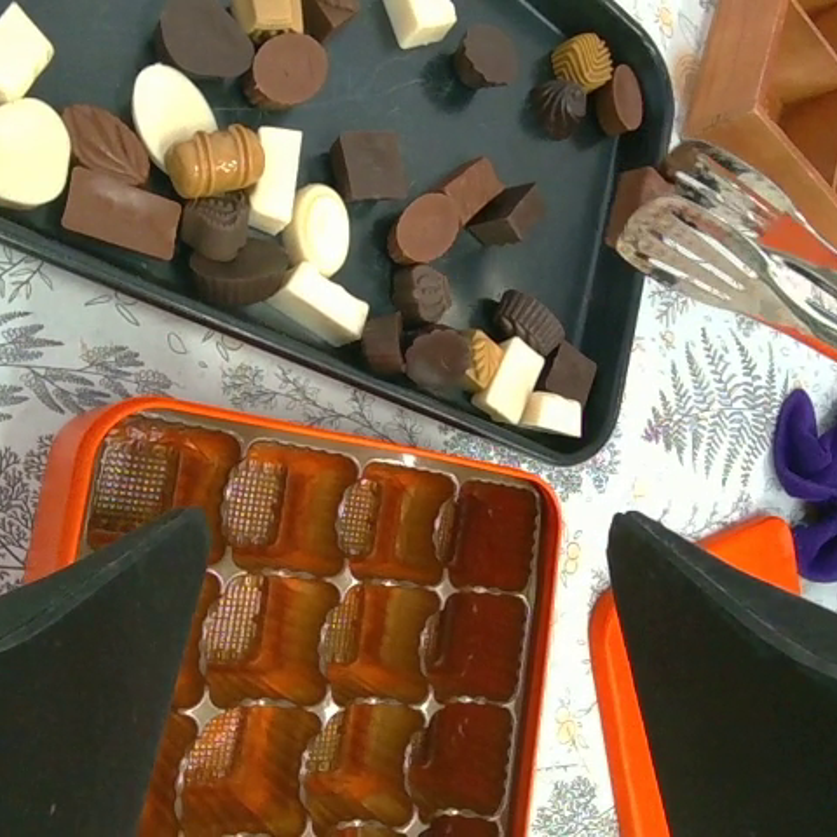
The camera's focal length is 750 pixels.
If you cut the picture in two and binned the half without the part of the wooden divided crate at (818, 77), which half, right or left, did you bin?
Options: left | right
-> left
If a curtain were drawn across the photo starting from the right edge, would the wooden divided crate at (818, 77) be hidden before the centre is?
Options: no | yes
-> yes
